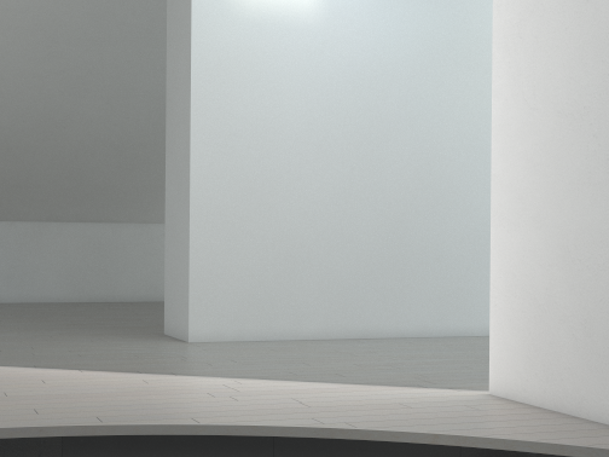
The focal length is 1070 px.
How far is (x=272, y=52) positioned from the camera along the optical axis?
24.7ft

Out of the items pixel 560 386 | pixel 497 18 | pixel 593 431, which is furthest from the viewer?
pixel 497 18

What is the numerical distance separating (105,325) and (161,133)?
307cm

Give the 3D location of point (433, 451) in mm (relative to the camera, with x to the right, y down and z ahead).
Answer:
(460, 799, 3844)

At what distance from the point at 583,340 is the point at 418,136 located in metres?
3.86

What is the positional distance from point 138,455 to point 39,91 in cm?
700

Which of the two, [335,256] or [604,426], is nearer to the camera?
[604,426]

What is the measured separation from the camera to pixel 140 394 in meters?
4.72

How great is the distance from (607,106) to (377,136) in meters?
3.73

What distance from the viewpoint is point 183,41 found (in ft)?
24.7

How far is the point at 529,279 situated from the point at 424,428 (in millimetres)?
986

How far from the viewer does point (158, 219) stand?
12.3 meters

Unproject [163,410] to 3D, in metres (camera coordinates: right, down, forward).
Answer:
(-0.57, 0.73, 4.28)

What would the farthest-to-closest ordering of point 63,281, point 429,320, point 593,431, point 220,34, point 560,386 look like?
point 63,281
point 429,320
point 220,34
point 560,386
point 593,431

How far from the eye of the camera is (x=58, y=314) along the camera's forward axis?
992 cm

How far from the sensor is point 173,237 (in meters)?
7.71

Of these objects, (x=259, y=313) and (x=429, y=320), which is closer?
(x=259, y=313)

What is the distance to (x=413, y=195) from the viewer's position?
7913 millimetres

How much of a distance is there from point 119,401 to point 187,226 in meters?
2.93

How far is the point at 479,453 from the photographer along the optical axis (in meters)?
3.79

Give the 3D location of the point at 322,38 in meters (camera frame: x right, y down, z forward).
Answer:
(0.12, -1.35, 7.66)

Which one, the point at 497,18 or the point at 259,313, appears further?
the point at 259,313

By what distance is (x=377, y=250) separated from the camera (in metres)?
7.80
